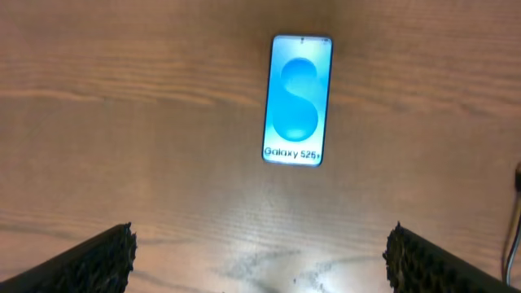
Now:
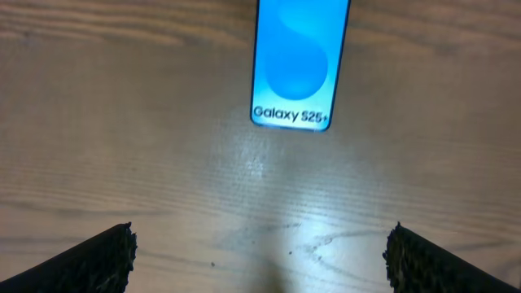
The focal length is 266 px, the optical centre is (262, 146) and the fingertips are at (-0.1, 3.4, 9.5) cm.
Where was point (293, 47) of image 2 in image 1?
[293, 104]
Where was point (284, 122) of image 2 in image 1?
[288, 159]
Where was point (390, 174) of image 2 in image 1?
[373, 203]
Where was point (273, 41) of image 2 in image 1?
[279, 100]
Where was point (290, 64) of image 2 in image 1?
[291, 116]
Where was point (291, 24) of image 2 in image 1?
[291, 89]
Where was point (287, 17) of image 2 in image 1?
[289, 85]
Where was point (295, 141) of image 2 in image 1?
[296, 176]
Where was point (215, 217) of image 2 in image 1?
[228, 245]
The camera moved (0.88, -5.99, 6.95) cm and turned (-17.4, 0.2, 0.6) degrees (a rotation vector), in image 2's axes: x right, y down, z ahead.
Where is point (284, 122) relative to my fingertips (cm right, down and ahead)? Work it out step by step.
In image 1: (288, 159)
Lens distortion: small
Corrected for the turn = (288, 159) rotated by (17.4, -0.2, -0.6) degrees = (288, 76)
Parallax in y = 76 - 122 = -46 px
Pixels from centre = 76 - 146 = -70 px
Depth = (focal length * move down - pixels from centre * move ahead) / parallax = (266 * (-5.99) - (-70) * 6.95) / (-46) = (-1593.34 - (-486.5)) / (-46) = -1106.84 / (-46) = 24.1 cm
Right of the camera = (x - centre x) * depth / focal length = (284 - 262) * 24.1 / 266 = 2.0 cm
Down from the camera = (y - centre y) * depth / focal length = (122 - 146) * 24.1 / 266 = -2.2 cm
Offset = (right, down, depth) - fingertips = (2.0, -2.2, 24.1) - (-0.1, 3.4, 9.5) = (2.1, -5.6, 14.6) cm
Is that point where the fingertips would close? no
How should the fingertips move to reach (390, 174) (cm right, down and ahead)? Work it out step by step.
In image 1: (373, 203)
Lens distortion: small
Corrected for the turn = (373, 203) rotated by (17.4, -0.2, -0.6) degrees = (370, 120)
Parallax in y = 120 - 174 = -54 px
Pixels from centre = 120 - 146 = -26 px
Depth = (focal length * move down - pixels from centre * move ahead) / parallax = (266 * (-5.99) - (-26) * 6.95) / (-54) = (-1593.34 - (-180.7)) / (-54) = -1412.64 / (-54) = 26.2 cm
Right of the camera ~ 12.7 cm
Down from the camera ~ 2.8 cm
Offset = (right, down, depth) - fingertips = (12.7, 2.8, 26.2) - (-0.1, 3.4, 9.5) = (12.8, -0.6, 16.7) cm
Is that point where the fingertips would close? no
